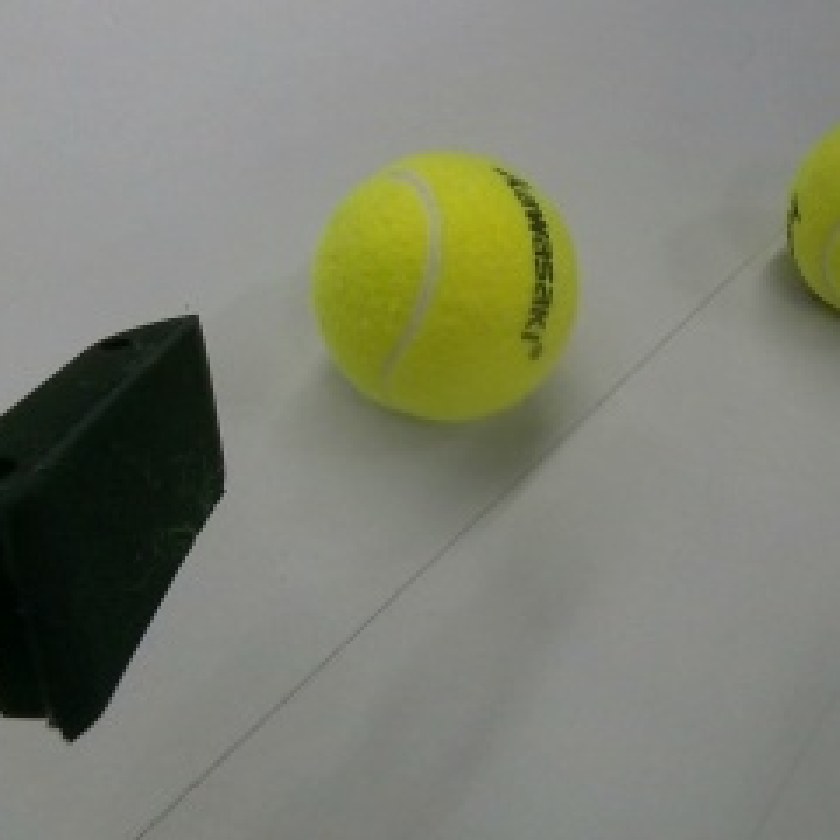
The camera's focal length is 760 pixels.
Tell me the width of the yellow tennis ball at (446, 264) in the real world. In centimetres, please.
The yellow tennis ball at (446, 264) is roughly 6.2 cm across.
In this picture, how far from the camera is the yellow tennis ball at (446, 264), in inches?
Relative to the camera, the yellow tennis ball at (446, 264) sits at a depth of 6.5 in.
